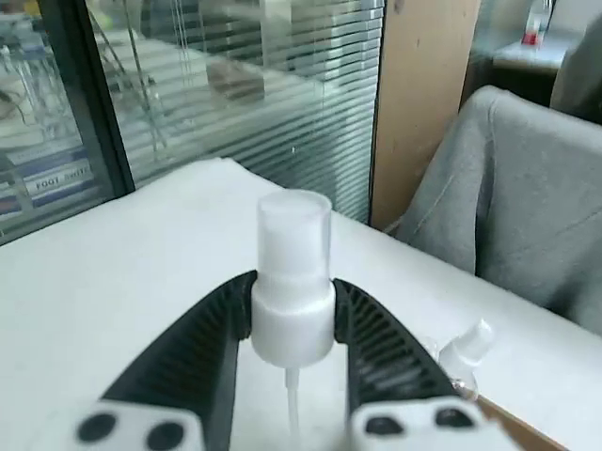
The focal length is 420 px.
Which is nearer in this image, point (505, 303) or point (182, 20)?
point (505, 303)

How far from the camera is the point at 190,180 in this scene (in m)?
0.719

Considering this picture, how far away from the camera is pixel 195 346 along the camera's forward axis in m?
0.098

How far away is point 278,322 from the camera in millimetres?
125

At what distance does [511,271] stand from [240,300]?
0.429 meters

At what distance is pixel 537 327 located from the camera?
1.442ft

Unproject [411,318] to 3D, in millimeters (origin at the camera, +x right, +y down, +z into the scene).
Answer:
(109, 100, 454)

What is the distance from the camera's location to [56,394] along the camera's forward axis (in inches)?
15.59

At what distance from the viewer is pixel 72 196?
0.642 meters

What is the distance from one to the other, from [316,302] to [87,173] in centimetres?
61.6

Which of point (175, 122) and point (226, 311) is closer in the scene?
point (226, 311)

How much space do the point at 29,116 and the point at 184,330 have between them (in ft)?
1.896

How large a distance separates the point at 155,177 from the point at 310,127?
0.353 meters

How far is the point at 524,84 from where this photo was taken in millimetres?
1316

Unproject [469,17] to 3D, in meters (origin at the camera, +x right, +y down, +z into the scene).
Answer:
(0.413, -0.536, 1.094)

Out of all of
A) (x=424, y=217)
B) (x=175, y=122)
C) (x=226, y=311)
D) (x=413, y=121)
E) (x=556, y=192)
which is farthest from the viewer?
(x=413, y=121)

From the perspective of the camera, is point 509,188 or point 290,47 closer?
point 509,188

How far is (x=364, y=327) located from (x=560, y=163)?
359mm

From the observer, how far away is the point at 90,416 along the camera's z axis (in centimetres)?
7.3

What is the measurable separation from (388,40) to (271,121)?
0.318 meters

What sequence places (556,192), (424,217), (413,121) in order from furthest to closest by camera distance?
(413,121)
(424,217)
(556,192)

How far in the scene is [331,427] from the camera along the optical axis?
0.364 meters

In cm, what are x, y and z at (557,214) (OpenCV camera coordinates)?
(23.6, -1.1, 40.6)
